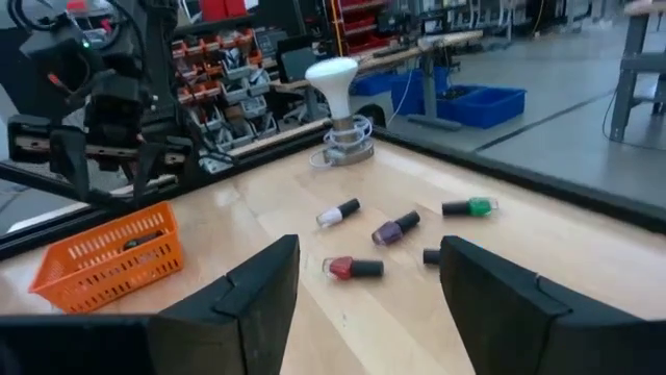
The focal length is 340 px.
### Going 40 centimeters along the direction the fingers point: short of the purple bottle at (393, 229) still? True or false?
False

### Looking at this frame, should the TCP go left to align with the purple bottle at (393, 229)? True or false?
False

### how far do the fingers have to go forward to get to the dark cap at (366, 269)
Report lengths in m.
0.189

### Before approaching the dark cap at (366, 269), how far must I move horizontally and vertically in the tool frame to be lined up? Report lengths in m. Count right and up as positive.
(0.021, -0.138)

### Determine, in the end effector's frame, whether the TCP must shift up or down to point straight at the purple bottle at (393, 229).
down

